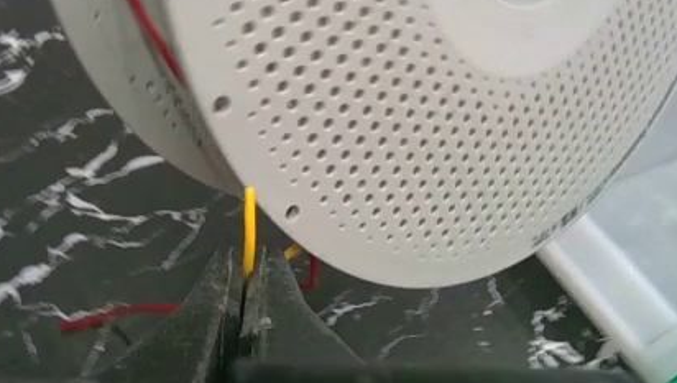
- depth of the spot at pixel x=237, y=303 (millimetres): 110
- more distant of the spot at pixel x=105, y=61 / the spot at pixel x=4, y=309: spot at pixel x=4, y=309
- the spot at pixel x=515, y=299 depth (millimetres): 360
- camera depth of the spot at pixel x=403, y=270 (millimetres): 178
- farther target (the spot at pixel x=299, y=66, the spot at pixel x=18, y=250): spot at pixel x=18, y=250
